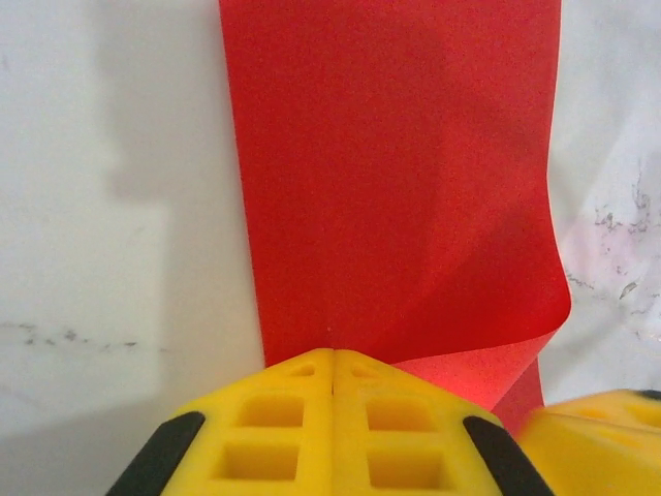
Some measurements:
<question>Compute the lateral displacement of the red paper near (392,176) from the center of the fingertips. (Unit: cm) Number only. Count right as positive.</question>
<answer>1.3</answer>
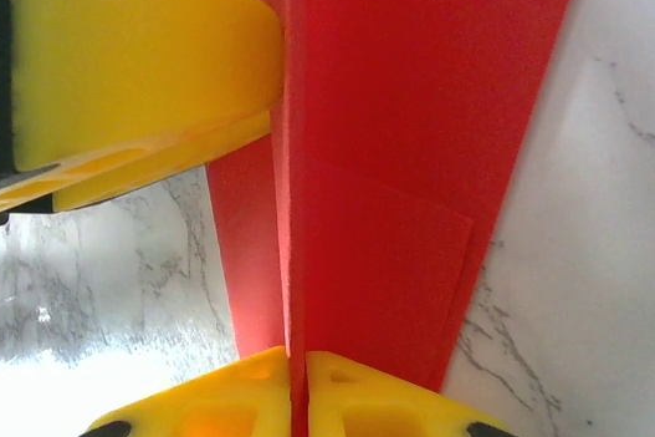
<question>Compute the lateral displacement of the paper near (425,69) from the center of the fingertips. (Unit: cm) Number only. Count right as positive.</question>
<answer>2.2</answer>
